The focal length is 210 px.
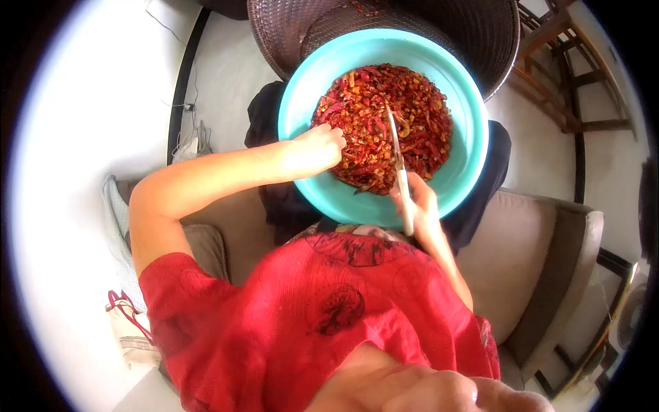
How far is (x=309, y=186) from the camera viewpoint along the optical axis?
1.260 feet

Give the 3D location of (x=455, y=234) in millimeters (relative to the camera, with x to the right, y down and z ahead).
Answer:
(261, 54, 401)

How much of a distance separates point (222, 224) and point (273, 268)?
1.418ft

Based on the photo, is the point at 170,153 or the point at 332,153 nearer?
the point at 332,153

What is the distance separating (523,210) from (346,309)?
61.1cm

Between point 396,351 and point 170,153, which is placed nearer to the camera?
point 396,351

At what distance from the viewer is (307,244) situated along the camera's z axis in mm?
306

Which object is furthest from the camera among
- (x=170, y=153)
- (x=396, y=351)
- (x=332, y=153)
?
(x=170, y=153)

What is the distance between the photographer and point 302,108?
0.338m

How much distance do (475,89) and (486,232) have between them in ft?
1.227

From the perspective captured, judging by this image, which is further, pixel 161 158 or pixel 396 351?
pixel 161 158

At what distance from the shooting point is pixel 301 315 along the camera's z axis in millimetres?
221

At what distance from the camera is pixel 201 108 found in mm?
871

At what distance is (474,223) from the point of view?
38.9cm

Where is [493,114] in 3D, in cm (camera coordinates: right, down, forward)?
(72.3, -43.4, 68.1)

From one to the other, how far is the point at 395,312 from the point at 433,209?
182 millimetres

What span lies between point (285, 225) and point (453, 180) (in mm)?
373

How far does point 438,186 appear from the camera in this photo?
0.397 metres

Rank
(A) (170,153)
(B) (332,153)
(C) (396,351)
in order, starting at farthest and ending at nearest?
(A) (170,153) → (B) (332,153) → (C) (396,351)

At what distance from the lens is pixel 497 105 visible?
2.170 feet

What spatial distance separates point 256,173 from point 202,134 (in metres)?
0.879

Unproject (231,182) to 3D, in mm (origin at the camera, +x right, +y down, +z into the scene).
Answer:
(-133, -36, 249)

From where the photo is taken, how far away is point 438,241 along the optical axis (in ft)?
1.040
